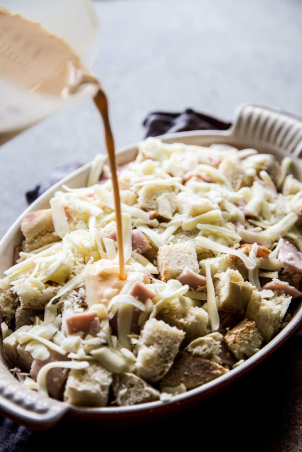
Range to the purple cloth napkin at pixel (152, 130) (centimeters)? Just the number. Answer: 75.8
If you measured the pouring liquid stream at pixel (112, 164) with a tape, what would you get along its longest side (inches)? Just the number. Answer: 5.6
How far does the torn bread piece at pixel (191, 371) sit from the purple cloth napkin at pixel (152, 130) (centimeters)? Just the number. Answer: 36.4
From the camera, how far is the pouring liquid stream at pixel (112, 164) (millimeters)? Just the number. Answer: 485
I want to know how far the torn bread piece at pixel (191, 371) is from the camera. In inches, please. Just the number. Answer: 18.3
